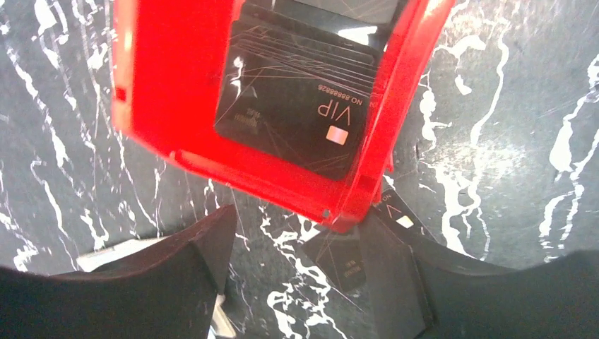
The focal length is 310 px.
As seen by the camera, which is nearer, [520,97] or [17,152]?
[520,97]

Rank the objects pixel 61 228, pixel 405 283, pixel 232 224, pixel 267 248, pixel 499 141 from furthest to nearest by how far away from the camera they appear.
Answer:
pixel 61 228, pixel 267 248, pixel 499 141, pixel 232 224, pixel 405 283

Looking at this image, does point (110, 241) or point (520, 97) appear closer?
point (520, 97)

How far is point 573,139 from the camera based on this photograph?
162mm

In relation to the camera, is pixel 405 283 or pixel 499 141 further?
pixel 499 141

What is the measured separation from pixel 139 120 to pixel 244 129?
0.066 m

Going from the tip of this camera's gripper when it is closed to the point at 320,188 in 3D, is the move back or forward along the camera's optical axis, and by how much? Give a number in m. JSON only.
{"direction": "forward", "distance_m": 0.026}

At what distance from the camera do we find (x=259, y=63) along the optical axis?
177mm

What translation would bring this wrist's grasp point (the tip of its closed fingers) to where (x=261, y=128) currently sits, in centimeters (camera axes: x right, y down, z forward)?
(-2.2, -4.7, 4.2)

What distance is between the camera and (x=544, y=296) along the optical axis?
41mm

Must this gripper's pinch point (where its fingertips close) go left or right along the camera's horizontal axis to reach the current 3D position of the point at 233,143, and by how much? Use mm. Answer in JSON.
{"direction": "left", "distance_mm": 40}

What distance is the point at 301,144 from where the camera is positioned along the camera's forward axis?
0.616 feet

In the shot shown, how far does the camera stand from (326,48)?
0.169m

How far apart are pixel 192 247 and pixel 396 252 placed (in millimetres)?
61

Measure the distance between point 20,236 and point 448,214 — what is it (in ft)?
1.406

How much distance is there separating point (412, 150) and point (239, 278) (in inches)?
7.06

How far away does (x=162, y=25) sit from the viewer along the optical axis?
5.17 inches

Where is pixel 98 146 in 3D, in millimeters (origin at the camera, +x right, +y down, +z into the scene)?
(-169, -22, 254)

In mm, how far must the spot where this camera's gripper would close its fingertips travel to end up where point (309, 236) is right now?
86

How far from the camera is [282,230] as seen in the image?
23.5 centimetres

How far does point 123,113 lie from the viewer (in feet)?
0.451

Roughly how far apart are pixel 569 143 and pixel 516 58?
2.18 inches

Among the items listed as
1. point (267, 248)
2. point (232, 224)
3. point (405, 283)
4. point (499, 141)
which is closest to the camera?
point (405, 283)

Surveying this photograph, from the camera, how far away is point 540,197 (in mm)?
177

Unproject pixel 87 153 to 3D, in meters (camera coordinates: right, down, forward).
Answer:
(-0.183, -0.016, 0.260)

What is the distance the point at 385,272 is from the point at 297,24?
0.448 ft

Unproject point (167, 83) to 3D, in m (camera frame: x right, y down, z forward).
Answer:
(-0.065, -0.044, 0.149)
